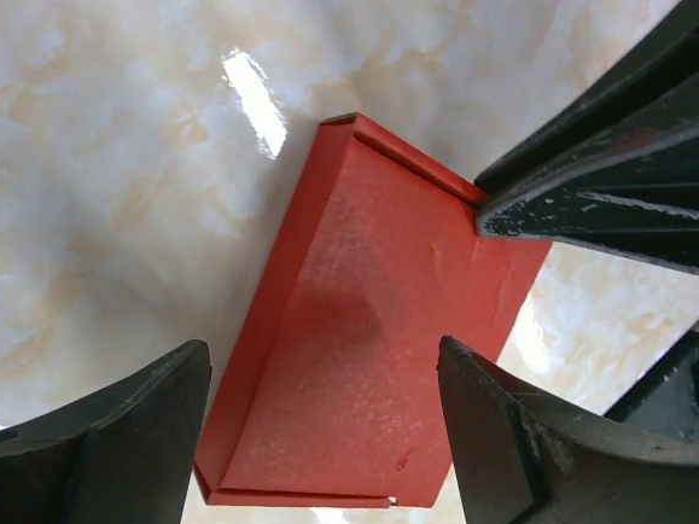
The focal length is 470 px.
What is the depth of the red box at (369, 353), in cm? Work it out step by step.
Actual size ≈ 12.7 cm
Endpoints: (310, 506), (442, 167)
Size in the image = √((442 - 310)² + (506 - 167)²) = 364 px
Distance from the camera = focal length · actual size / size in the image = 470 · 12.7 / 364 = 16.4 cm
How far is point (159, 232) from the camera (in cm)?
14.6
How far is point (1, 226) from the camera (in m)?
0.126
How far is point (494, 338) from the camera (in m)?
0.191
